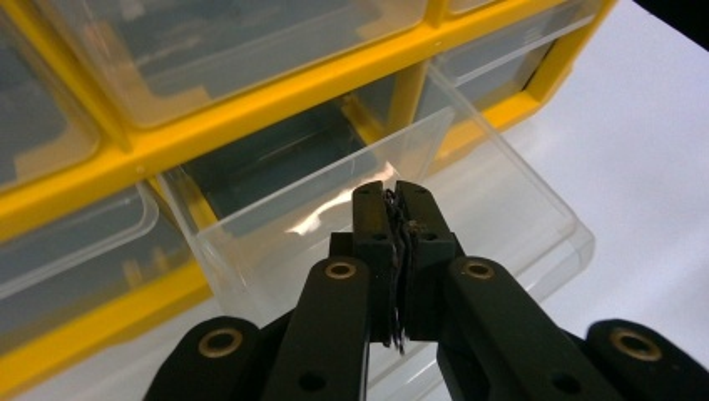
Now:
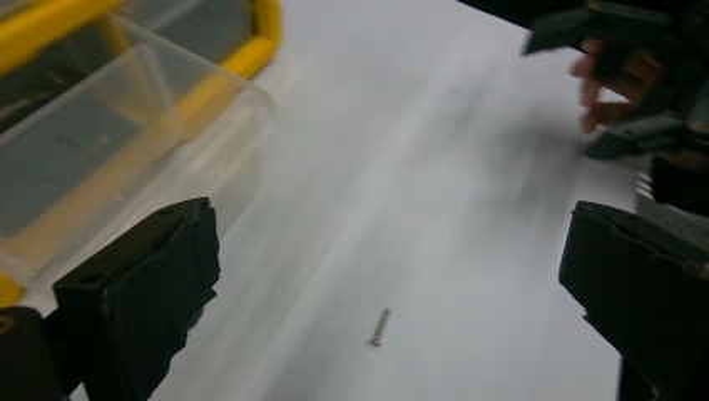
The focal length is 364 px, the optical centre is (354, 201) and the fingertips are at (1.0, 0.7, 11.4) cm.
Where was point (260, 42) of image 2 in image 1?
[525, 100]
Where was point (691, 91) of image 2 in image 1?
out of view
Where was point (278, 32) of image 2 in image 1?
[549, 96]
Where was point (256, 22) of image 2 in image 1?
[531, 79]
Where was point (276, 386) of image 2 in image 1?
out of view
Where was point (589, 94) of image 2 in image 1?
out of view
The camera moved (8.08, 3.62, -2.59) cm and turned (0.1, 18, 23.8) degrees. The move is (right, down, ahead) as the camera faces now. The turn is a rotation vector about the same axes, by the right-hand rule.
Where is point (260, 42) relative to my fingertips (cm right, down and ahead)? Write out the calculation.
Match in image 1: (525, 100)
Lens distortion: small
Without the rotation = (525, 100) rotated by (-0.1, -18, -23.8) degrees = (353, 74)
Shift in x = 353 − 260 = 93 px
Pixels from centre = 353 − 354 = -1 px
Depth = (focal length × move right − pixels from centre × move ahead) / shift = (364 × 8.08 − (-1) × (-2.59)) / 93 = (2941.12 − 2.59) / 93 = 2938.53 / 93 = 31.6 cm
Right of the camera ≈ -8.3 cm
Down from the camera ≈ -13.9 cm
Offset = (right, down, depth) − fingertips = (-8.3, -13.9, 31.6) − (1.0, 0.7, 11.4) = (-9.3, -14.6, 20.2) cm
Between the fingers? no
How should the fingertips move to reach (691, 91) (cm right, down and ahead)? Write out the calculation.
Match in image 1: out of view, so can't triangulate
Depth ≈ 20.1 cm
Right of the camera ≈ 18.8 cm
Down from the camera ≈ -6.1 cm
Offset = (right, down, depth) − fingertips = (18.8, -6.1, 20.1) − (1.0, 0.7, 11.4) = (17.8, -6.8, 8.7) cm
Between the fingers? no
